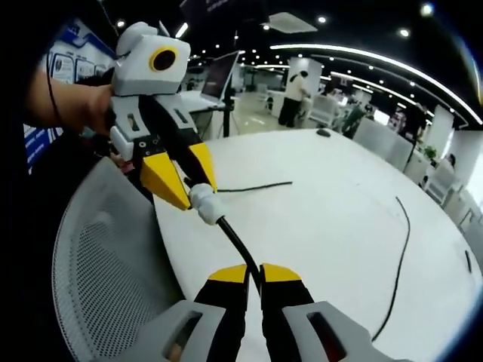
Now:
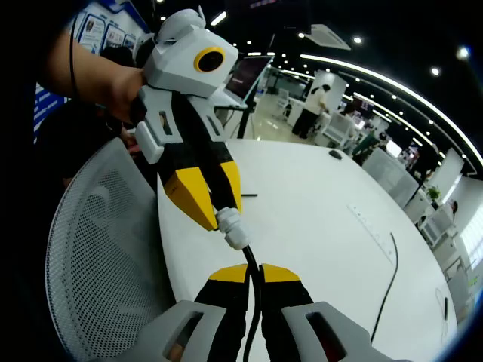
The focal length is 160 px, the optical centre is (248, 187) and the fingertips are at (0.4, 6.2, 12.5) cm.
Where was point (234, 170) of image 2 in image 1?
[203, 150]
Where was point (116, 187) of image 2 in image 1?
[112, 203]
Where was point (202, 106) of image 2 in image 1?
[169, 102]
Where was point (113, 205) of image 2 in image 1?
[112, 220]
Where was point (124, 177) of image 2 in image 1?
[119, 194]
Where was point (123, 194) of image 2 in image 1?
[120, 208]
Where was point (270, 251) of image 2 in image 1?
[273, 239]
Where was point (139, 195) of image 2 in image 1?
[137, 208]
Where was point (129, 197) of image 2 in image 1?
[127, 212]
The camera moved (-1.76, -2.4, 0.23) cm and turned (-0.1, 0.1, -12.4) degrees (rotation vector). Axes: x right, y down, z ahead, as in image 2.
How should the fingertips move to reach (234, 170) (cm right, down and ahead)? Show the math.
In image 1: (203, 150)
Lens distortion: too large to triangulate
Depth by eye ~ 13.5 cm
Right of the camera = (x - centre x) * depth / focal length = (234 - 248) * 13.5 / 160 = -1.2 cm
Down from the camera = (y - centre y) * depth / focal length = (170 - 187) * 13.5 / 160 = -1.4 cm
Offset = (right, down, depth) - fingertips = (-1.2, -1.4, 13.5) - (0.4, 6.2, 12.5) = (-1.6, -7.6, 1.0) cm
Between the fingers? no
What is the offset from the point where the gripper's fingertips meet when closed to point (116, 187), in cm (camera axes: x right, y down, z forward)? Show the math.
In image 1: (112, 203)
Lens distortion: too large to triangulate
Depth by eye ~ 19.9 cm
Right of the camera ~ -22.0 cm
Down from the camera ~ 0.0 cm
Offset = (right, down, depth) - fingertips = (-22.0, 0.0, 19.9) - (0.4, 6.2, 12.5) = (-22.4, -6.2, 7.4) cm
Between the fingers? no
